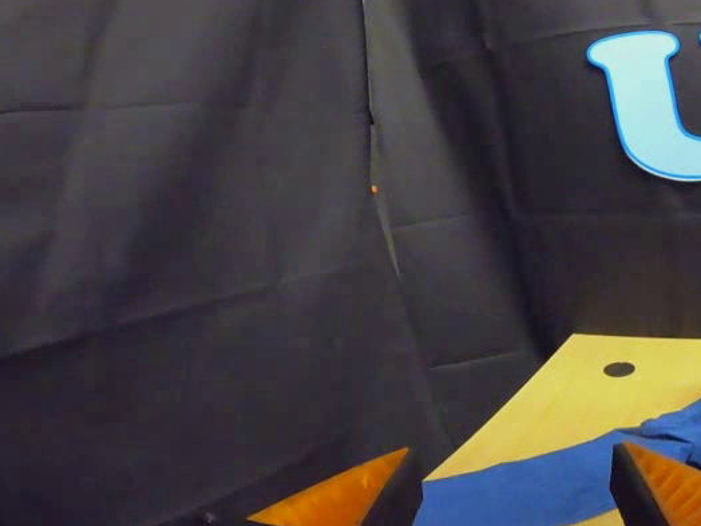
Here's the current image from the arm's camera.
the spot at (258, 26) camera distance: 797 millimeters
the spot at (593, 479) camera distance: 335 millimeters
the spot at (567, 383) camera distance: 592 millimeters
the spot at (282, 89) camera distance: 835 millimeters
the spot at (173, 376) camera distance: 695 millimeters
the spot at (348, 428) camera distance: 851 millimeters
